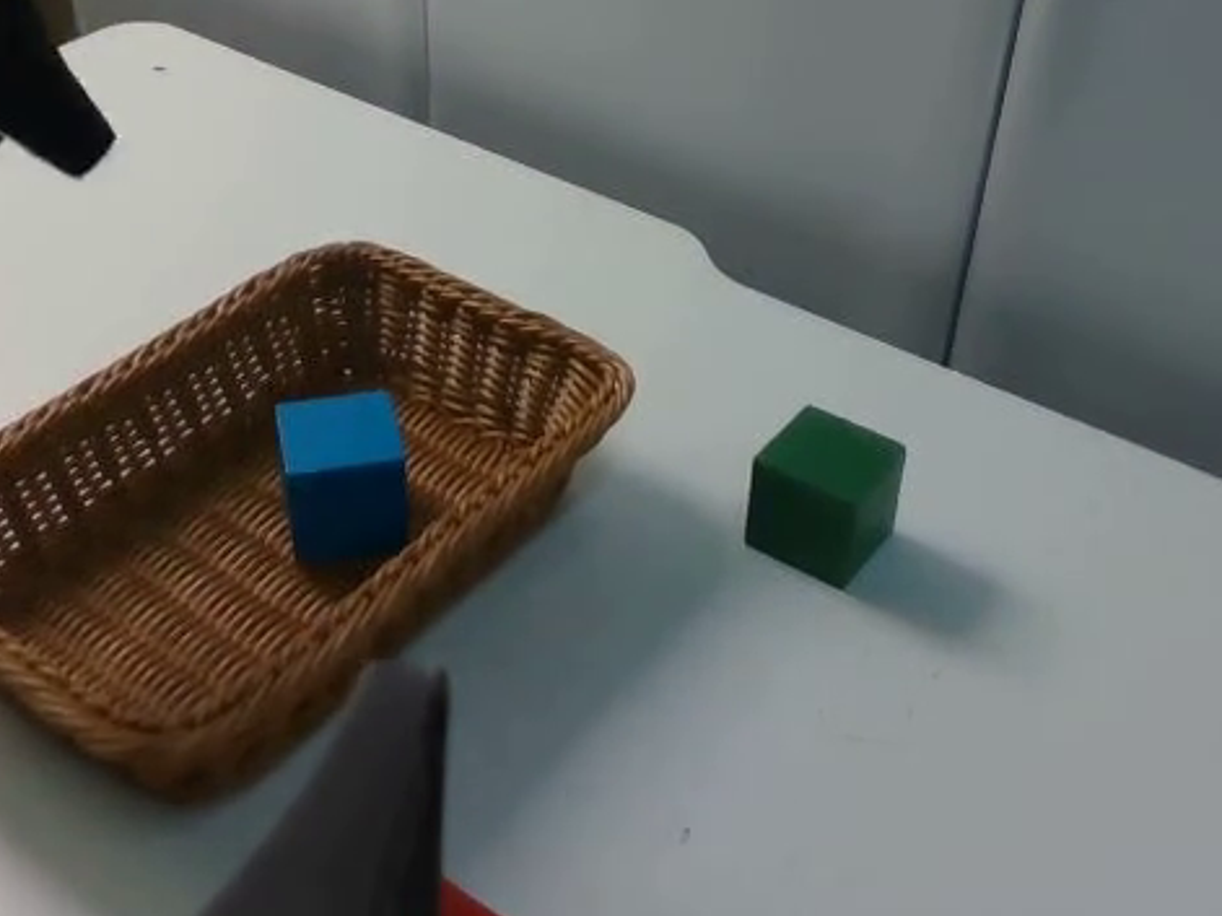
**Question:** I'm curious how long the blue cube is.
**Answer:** approx. 3 inches

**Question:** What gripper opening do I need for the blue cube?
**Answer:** approx. 2 inches

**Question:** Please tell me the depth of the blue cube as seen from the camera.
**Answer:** approx. 26 inches

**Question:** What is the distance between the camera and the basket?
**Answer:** approx. 22 inches

